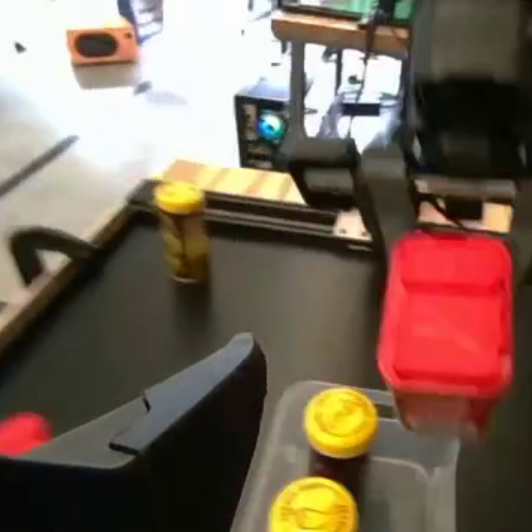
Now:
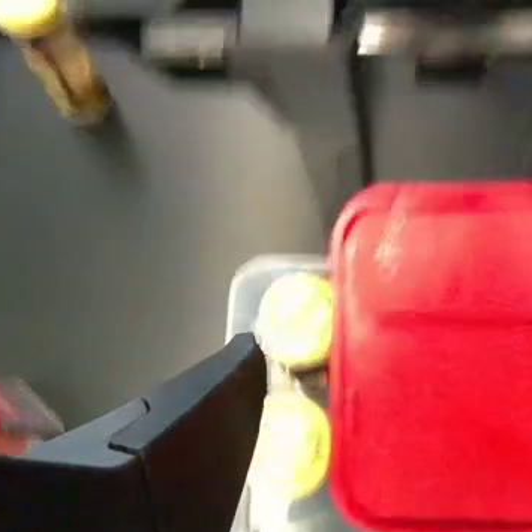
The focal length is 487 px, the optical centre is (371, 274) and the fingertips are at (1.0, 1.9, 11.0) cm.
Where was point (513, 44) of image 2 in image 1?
[495, 192]
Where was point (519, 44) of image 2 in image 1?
[497, 192]
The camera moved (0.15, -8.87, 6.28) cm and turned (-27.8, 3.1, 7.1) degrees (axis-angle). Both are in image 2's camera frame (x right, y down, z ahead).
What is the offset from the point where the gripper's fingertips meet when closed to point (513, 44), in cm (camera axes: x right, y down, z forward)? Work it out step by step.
Match in image 1: (495, 192)
Lens distortion: small
Corrected for the turn = (495, 192) rotated by (27.8, -3.1, -7.1) degrees = (463, -112)
Parallax in y = -112 - 44 = -156 px
Pixels from centre = -112 - 274 = -386 px
Depth = (focal length × move down - pixels from centre × move ahead) / parallax = (487 × (-8.87) - (-386) × 6.28) / (-156) = (-4319.69 - (-2424.08)) / (-156) = -1895.61 / (-156) = 12.2 cm
Right of the camera = (x - centre x) × depth / focal length = (513 - 371) × 12.2 / 487 = 3.6 cm
Down from the camera = (y - centre y) × depth / focal length = (44 - 274) × 12.2 / 487 = -5.8 cm
Offset = (right, down, depth) - fingertips = (3.6, -5.8, 12.2) - (1.0, 1.9, 11.0) = (2.6, -7.7, 1.2) cm
Would the fingertips close on that exact spot? no
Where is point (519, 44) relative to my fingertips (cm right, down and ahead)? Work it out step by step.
Match in image 1: (497, 192)
Lens distortion: small
Corrected for the turn = (497, 192) rotated by (27.8, -3.1, -7.1) degrees = (466, -113)
Parallax in y = -113 - 44 = -157 px
Pixels from centre = -113 - 274 = -387 px
Depth = (focal length × move down - pixels from centre × move ahead) / parallax = (487 × (-8.87) - (-387) × 6.28) / (-157) = (-4319.69 - (-2430.36)) / (-157) = -1889.33 / (-157) = 12.0 cm
Right of the camera = (x - centre x) × depth / focal length = (519 - 371) × 12.0 / 487 = 3.6 cm
Down from the camera = (y - centre y) × depth / focal length = (44 - 274) × 12.0 / 487 = -5.7 cm
Offset = (right, down, depth) - fingertips = (3.6, -5.7, 12.0) - (1.0, 1.9, 11.0) = (2.6, -7.6, 1.0) cm
Would the fingertips close on that exact spot? no
